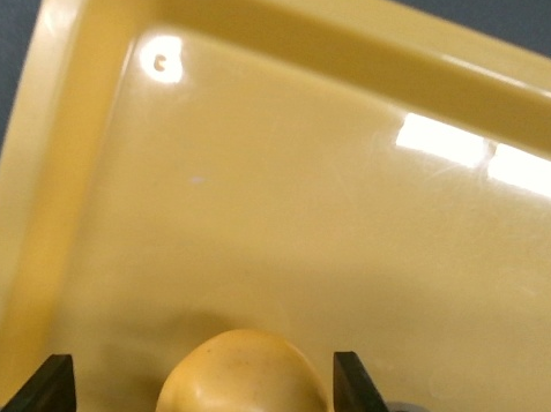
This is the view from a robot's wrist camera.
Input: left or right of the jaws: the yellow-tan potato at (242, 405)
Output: right
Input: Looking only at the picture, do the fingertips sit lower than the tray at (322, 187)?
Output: yes
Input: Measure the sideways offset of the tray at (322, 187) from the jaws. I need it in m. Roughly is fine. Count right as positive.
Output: 0.05
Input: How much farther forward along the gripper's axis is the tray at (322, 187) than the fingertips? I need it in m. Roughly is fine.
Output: 0.03
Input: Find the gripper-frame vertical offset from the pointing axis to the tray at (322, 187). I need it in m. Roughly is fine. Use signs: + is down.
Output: -0.07
